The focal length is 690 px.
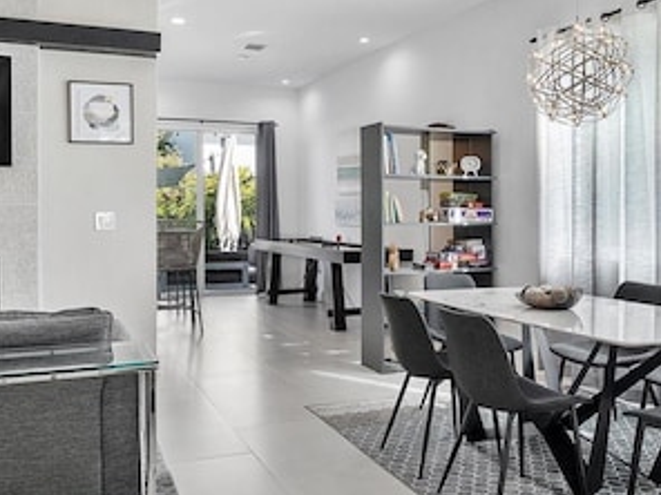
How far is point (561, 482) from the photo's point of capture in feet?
10.6

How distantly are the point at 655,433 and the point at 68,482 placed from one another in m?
3.10

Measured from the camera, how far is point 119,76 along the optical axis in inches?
195

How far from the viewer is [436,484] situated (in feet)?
10.4

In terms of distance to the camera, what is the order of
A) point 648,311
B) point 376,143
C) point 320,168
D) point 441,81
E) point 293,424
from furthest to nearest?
point 320,168 → point 441,81 → point 376,143 → point 293,424 → point 648,311

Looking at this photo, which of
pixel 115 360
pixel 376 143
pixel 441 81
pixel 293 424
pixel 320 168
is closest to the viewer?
pixel 115 360

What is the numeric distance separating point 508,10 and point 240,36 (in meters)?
2.85

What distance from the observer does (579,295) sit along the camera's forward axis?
3523 mm

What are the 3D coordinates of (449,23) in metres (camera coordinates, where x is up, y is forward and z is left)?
(2.15, 6.46, -1.14)

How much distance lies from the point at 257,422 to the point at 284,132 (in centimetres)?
656

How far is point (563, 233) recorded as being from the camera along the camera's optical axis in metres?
5.03

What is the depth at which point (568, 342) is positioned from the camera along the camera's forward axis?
437 centimetres

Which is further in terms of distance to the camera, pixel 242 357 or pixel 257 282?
pixel 257 282

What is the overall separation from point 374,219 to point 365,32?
2581 millimetres

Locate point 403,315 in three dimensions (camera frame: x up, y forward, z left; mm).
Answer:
(-323, 3386, -352)

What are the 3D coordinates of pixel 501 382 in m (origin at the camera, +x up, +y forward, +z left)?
(-0.53, 2.80, -0.68)

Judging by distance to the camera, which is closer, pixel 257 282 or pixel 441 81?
pixel 441 81

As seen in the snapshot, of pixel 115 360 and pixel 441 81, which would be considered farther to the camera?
pixel 441 81

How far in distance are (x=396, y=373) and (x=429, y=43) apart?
3368 millimetres

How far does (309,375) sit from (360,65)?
4.41 metres

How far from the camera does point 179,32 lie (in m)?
6.85

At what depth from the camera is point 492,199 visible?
19.4 ft

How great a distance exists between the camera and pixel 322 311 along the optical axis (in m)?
8.48
